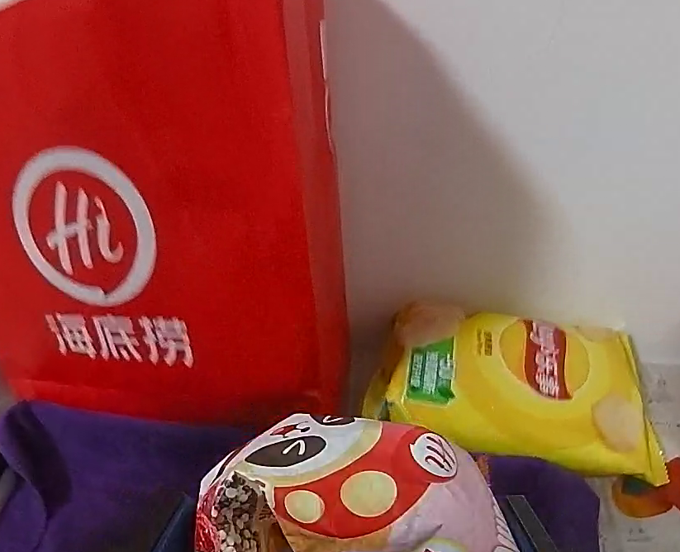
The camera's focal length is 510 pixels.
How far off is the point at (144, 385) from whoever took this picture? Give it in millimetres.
The camera is 268 mm from the point at (144, 385).

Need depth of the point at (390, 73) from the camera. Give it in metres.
The camera is 0.276 m from the point at (390, 73).

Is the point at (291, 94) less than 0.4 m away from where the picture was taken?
yes

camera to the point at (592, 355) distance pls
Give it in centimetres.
Its depth is about 29.5 cm.

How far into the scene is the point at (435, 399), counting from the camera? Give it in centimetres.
It's roughly 26.9 cm from the lens.

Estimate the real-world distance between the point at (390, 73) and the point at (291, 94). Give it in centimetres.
approx 12.2 cm

